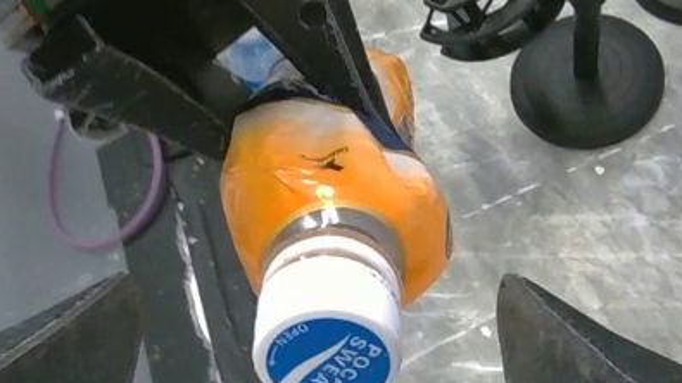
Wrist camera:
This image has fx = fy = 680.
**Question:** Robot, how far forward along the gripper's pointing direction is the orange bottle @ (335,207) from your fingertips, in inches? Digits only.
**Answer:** 0.7

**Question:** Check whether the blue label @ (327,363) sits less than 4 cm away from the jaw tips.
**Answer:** yes

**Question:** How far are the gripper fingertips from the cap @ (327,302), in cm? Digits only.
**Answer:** 1.9

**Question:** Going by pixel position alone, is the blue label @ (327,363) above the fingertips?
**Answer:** no

